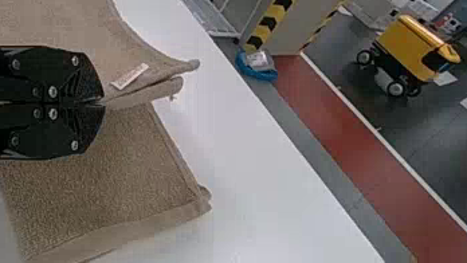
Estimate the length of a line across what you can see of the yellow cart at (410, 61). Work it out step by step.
Actual size ≈ 72.7 cm
Edges: (384, 32), (428, 81)
Size in the image = sqrt((428 - 384)^2 + (81 - 32)^2) = 66 px
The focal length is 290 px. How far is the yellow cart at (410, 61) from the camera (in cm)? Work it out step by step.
Distance = focal length * actual size / size in the image = 290 * 72.7 / 66 = 319.4 cm
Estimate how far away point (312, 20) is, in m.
2.55
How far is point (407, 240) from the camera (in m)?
1.74
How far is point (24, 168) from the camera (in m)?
0.24
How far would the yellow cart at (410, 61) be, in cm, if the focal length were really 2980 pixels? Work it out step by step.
Distance = focal length * actual size / size in the image = 2980 * 72.7 / 66 = 3282.5 cm
